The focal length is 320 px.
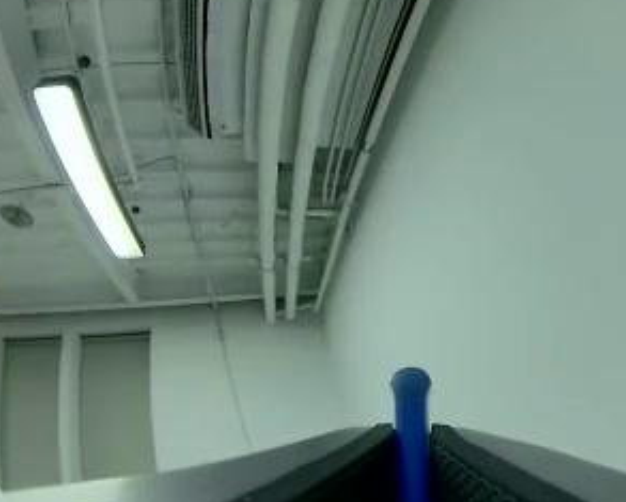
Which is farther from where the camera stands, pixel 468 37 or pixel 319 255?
pixel 319 255

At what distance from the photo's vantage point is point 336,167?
5.566ft

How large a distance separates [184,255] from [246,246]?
49.8cm

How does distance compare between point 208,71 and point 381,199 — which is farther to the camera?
point 381,199

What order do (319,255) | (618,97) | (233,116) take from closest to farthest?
(618,97) → (233,116) → (319,255)

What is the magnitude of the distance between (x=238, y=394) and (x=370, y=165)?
209.7cm

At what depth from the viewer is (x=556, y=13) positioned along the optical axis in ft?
1.53

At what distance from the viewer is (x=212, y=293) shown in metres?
2.85

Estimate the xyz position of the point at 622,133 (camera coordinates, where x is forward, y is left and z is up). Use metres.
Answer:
(0.355, -0.494, 0.215)

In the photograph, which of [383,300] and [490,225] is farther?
[383,300]

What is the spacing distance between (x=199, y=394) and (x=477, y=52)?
2883 millimetres

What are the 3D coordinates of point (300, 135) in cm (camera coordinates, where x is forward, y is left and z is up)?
(139.2, 6.9, 49.3)

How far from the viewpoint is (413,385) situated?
0.332 ft

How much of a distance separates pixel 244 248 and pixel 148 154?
1.01 meters

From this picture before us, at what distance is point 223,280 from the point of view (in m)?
2.90

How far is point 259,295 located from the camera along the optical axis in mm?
2937

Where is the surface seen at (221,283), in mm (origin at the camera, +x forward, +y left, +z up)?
(2899, 800, -270)

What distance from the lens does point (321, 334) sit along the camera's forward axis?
114.50 inches

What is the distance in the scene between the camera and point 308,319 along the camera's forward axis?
298.7cm

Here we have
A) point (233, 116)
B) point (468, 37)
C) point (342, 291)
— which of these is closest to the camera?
point (468, 37)

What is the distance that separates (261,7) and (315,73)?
0.972ft

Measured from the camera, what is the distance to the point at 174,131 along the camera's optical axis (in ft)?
5.62

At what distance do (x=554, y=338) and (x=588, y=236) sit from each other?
0.747 feet
